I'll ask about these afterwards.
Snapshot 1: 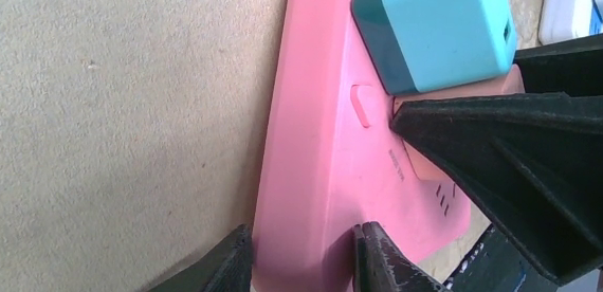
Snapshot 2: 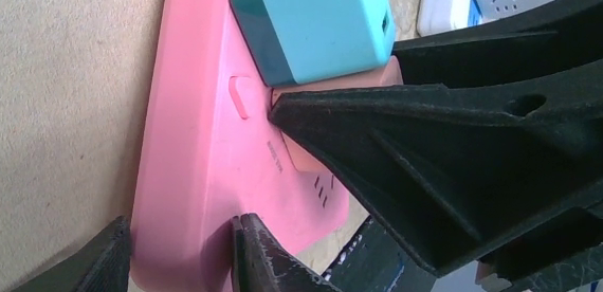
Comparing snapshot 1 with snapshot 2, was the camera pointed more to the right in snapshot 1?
no

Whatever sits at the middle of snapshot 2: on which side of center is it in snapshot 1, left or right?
right

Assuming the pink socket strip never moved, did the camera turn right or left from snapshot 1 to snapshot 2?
right

